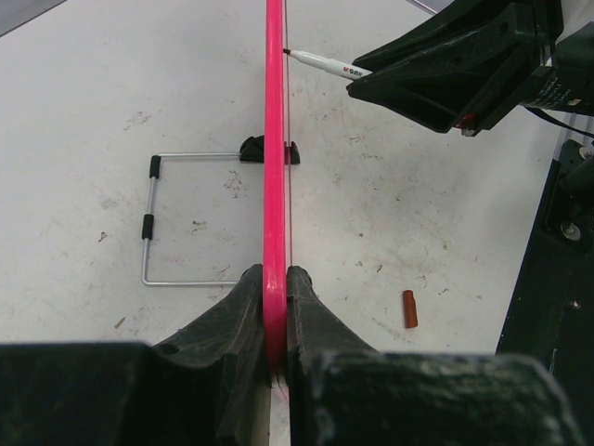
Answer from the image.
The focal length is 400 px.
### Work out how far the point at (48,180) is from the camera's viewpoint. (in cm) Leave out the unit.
41.9

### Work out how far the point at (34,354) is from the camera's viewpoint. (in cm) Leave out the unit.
3.4

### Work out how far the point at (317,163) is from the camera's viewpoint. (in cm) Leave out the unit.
50.3

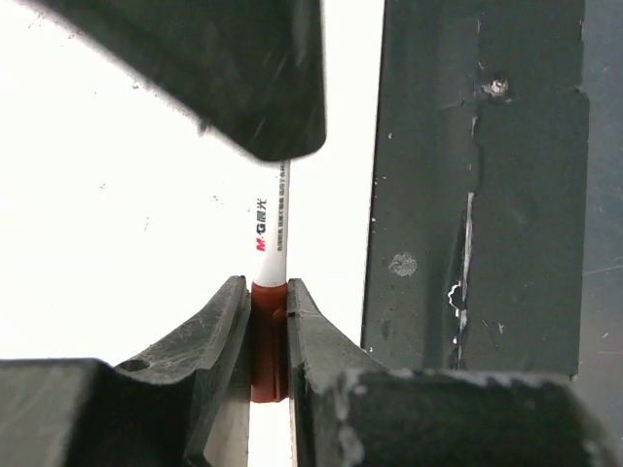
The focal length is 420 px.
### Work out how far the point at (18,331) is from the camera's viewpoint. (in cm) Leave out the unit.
29.5

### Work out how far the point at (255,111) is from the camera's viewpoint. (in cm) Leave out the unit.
6.2

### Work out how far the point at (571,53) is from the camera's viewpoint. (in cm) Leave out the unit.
28.3

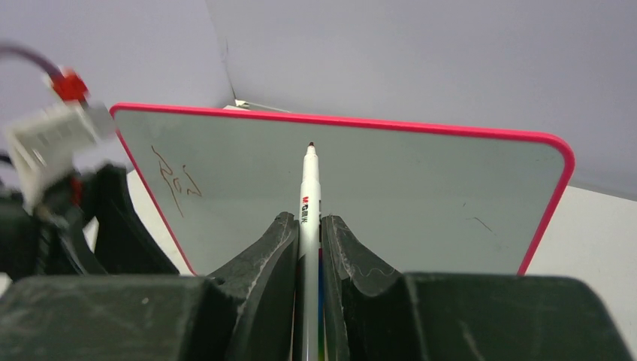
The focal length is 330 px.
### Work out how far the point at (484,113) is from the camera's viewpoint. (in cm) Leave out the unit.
63.6

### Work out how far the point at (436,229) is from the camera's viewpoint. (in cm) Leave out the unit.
30.2

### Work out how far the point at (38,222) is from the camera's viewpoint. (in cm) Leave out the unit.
20.0

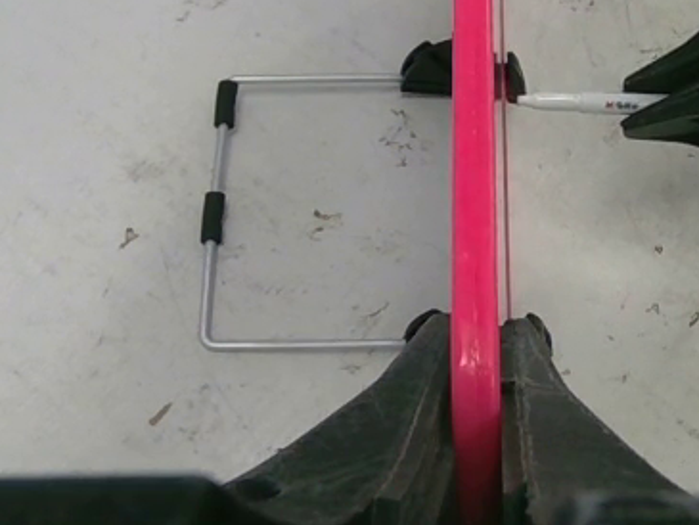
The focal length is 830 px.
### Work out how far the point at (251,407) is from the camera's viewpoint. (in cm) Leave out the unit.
40.4

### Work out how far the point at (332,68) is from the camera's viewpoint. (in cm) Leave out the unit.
48.5

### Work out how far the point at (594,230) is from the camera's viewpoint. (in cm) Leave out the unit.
44.8

